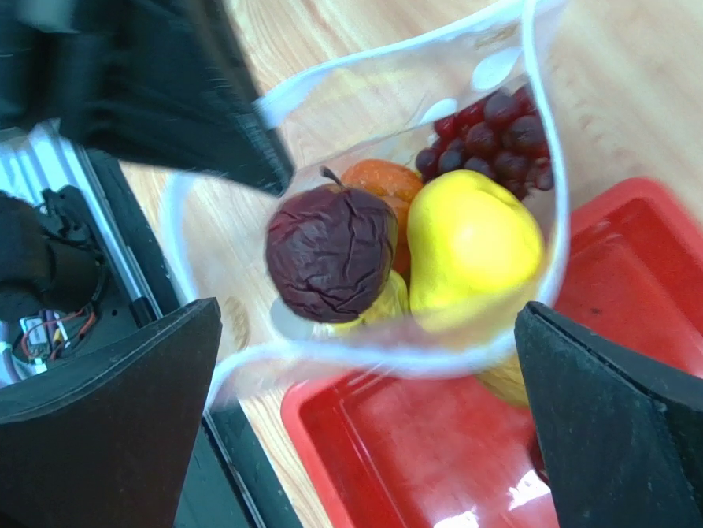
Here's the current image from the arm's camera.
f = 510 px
Q1. would the dark purple fruit at [331, 227] be more than 3.6 inches across
a: No
b: Yes
A1. a

Q2. In this picture, how far from the camera is the dark purple fruit at [331, 227]?
a: 3.2 inches
b: 5.2 inches
c: 8.7 inches
A2. c

